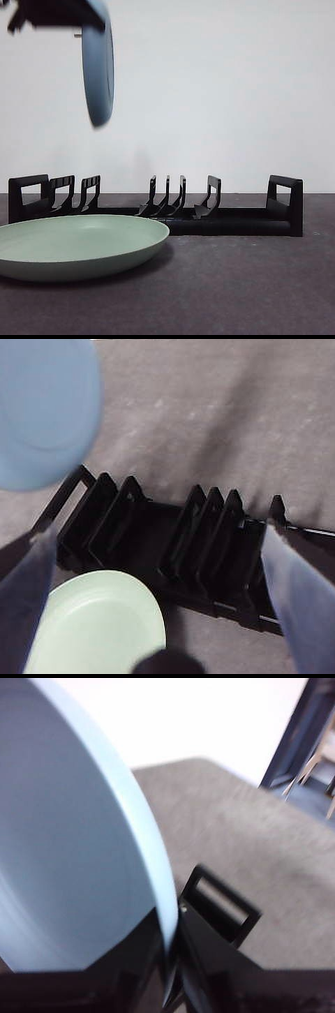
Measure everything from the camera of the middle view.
The approach depth from the fingertips to the rack at <213, 546> is about 10.1 in.
Along the tool axis, the blue plate at <12, 381> sits beyond the tool tip by 10.4 in.
Centering the tool tip on the rack at <213, 546> calls for a sideways translation of 2.0 in right.
In the pointing direction, the distance still to close between the jaws and the green plate at <98, 636> is 11.2 in.
The planar move that aligns the end effector with the green plate at <98, 636> is 2.8 in left and 12.4 in down.
In this image, the blue plate at <12, 381> sits on the gripper's left.
